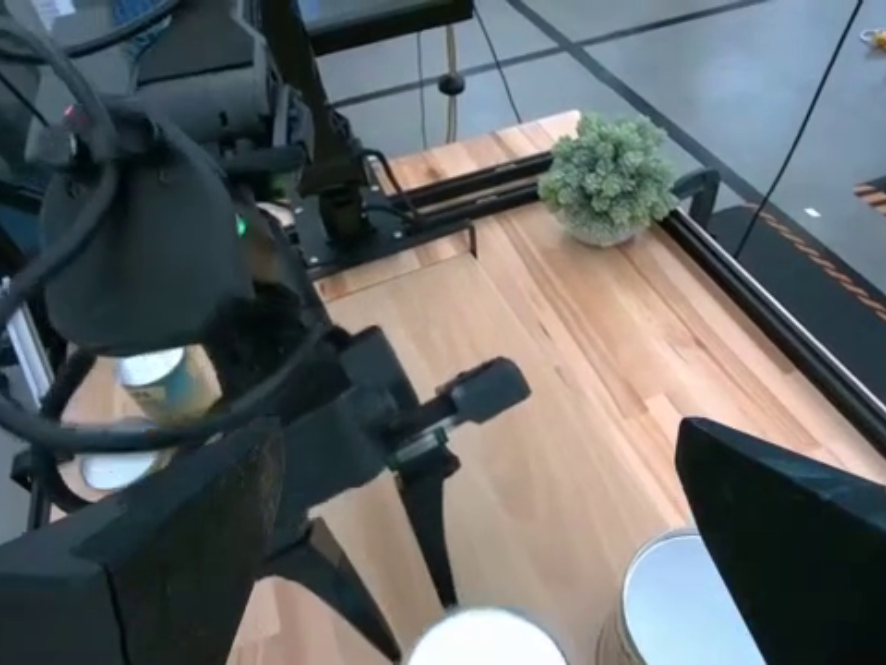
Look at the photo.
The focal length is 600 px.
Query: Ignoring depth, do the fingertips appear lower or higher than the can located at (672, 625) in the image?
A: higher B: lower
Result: A
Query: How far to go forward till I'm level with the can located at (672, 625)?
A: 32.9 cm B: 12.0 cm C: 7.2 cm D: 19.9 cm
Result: C
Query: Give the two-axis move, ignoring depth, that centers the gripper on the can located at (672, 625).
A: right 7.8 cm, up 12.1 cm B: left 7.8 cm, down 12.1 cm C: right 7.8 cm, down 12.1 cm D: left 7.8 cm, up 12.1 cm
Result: C
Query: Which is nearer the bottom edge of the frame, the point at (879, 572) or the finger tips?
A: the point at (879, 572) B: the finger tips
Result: A
